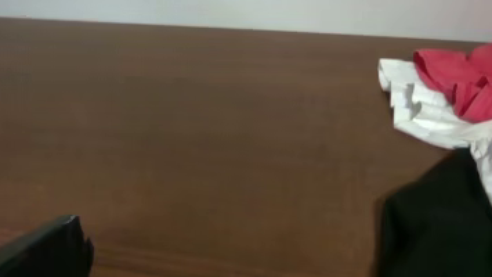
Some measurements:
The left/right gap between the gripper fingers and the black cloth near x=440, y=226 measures 95 millimetres right.
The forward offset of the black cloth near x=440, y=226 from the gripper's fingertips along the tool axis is 153 millimetres.
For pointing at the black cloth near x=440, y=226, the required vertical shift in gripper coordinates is down.
